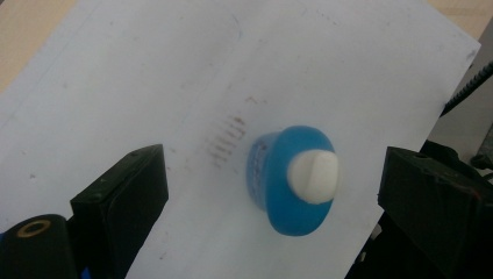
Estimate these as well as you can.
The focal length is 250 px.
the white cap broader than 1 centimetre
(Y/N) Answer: Y
